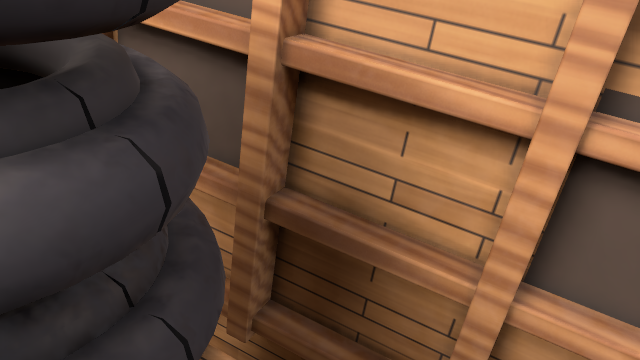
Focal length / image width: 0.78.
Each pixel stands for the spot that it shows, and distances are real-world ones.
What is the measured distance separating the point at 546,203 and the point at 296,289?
2.086 ft

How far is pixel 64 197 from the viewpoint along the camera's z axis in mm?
322

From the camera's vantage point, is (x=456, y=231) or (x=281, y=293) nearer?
(x=456, y=231)

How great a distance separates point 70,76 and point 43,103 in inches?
1.78

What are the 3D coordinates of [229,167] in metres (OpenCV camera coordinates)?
(-0.204, -0.028, 1.137)

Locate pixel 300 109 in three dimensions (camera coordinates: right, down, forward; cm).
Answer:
(-3.9, -14.1, 101.4)

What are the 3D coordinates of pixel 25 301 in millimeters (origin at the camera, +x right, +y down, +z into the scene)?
(-187, 77, 321)

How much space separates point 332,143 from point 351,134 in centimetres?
4.8

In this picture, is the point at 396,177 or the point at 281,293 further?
the point at 281,293

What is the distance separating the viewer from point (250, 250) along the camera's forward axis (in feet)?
3.547

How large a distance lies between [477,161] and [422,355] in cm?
46.5

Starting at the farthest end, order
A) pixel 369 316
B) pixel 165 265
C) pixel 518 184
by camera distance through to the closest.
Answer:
pixel 369 316
pixel 518 184
pixel 165 265

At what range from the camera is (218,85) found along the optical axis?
3.577 ft

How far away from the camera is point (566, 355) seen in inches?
36.73

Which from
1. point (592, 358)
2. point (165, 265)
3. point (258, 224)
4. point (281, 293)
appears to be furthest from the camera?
point (281, 293)

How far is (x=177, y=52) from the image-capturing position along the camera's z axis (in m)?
1.111

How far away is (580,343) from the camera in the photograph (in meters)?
0.826

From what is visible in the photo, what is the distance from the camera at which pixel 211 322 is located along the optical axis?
0.520m

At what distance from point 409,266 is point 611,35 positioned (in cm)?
49.3

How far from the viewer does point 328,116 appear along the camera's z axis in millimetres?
989

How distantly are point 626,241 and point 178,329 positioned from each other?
28.08 inches

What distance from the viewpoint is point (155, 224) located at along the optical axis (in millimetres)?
392

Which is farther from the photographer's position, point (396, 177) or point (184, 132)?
point (396, 177)
